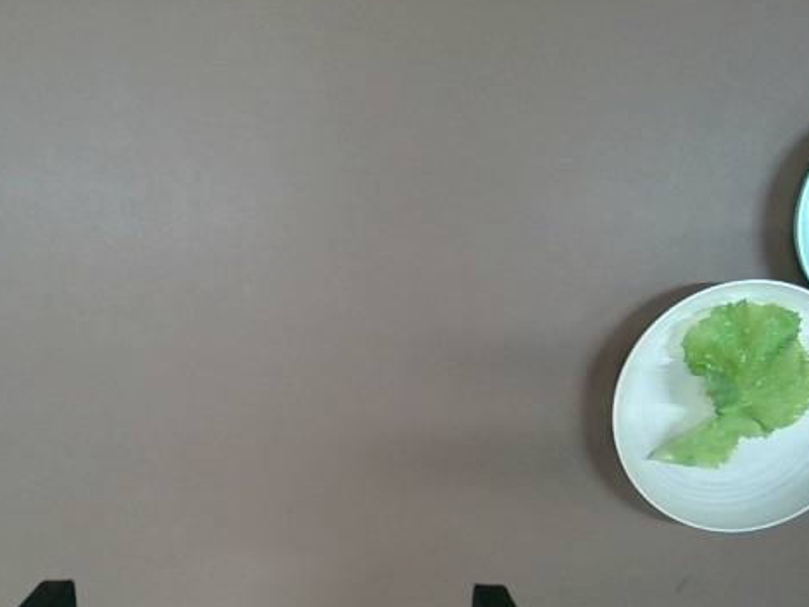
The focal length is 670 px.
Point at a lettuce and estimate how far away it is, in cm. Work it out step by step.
Position in the image: (752, 362)
Edges: (723, 462), (767, 304)
Size in pixels = sqrt((767 - 723)^2 + (462 - 304)^2) = 164 px
Physical size ≈ 14.5 cm
Distance from the camera = focal length * physical size / size in pixels = 670 * 14.5 / 164 = 59.2 cm
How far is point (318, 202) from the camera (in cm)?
58.5
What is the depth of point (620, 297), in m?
0.592
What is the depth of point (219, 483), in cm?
63.0
